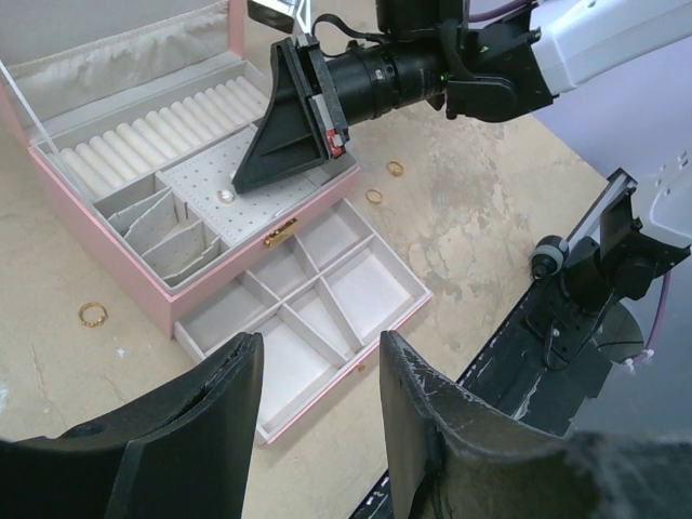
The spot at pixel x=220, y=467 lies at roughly 0.093 m from the camera.
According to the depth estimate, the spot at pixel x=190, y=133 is 0.428 m from the camera.
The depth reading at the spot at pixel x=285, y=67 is 0.369 m.
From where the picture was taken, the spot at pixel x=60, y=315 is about 0.378 m away.
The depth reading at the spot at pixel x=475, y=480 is 0.046 m.
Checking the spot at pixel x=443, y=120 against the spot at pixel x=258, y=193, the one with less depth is the spot at pixel x=258, y=193.
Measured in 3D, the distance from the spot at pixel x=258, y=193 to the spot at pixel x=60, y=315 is 0.193 m.
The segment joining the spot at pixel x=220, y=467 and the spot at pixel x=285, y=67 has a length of 0.338 m.
